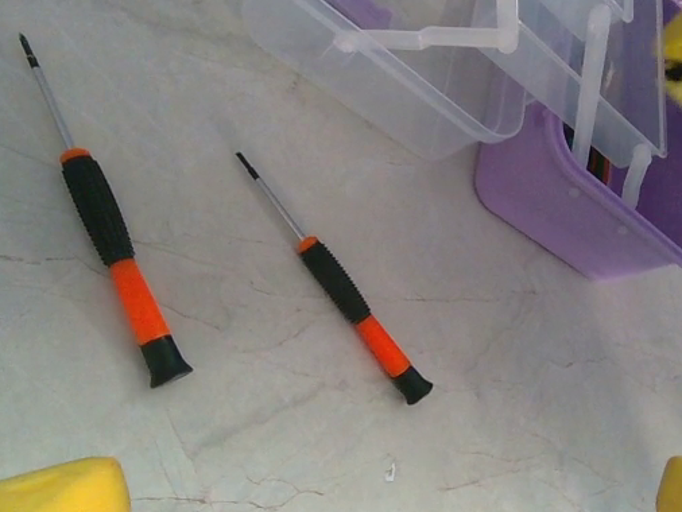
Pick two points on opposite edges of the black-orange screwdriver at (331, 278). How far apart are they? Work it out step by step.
True size ≈ 14.4 cm
Endpoints: (237, 154), (423, 398)
Apparent size = √((423 - 237)² + (398 - 154)²) = 307 px
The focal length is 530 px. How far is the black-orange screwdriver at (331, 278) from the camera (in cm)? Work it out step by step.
Depth = focal length × true size / apparent size = 530 × 14.4 / 307 = 24.9 cm
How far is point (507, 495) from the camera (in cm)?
29.0
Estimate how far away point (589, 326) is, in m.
0.376
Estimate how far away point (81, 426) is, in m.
0.183
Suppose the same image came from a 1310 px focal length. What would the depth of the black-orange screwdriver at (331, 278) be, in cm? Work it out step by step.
Depth = focal length × true size / apparent size = 1310 × 14.4 / 307 = 61.4 cm
